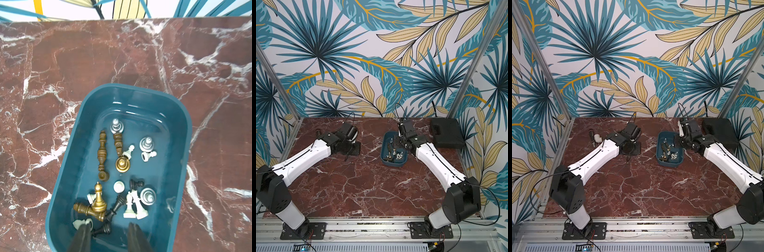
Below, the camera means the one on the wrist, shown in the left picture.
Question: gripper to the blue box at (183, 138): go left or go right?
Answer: Right.

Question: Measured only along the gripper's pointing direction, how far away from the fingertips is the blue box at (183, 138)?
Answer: 0.145 metres.

